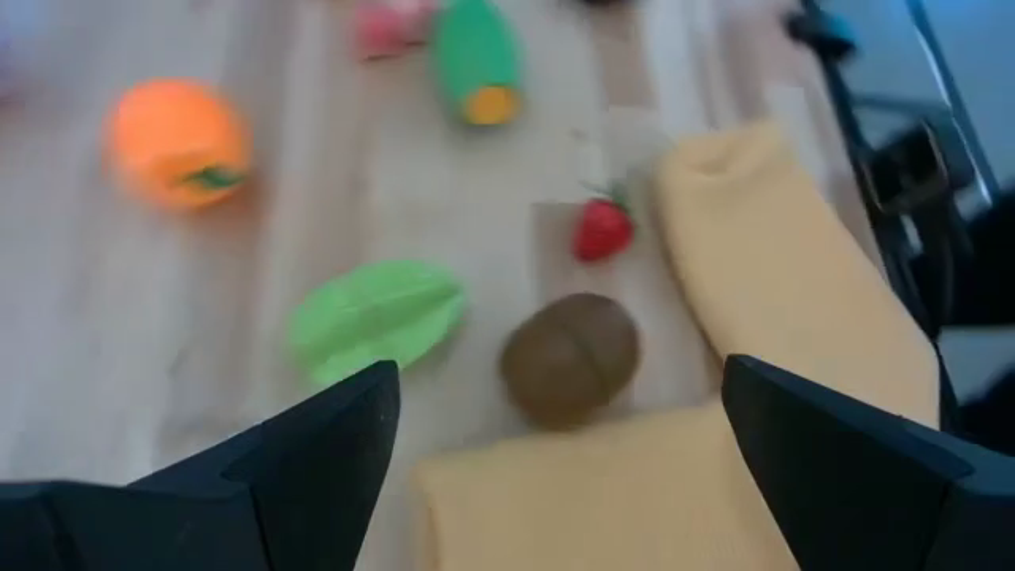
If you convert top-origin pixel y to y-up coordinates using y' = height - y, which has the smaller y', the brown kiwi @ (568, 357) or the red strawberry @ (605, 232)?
the brown kiwi
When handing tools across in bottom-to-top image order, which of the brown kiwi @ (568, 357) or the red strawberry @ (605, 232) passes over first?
the brown kiwi
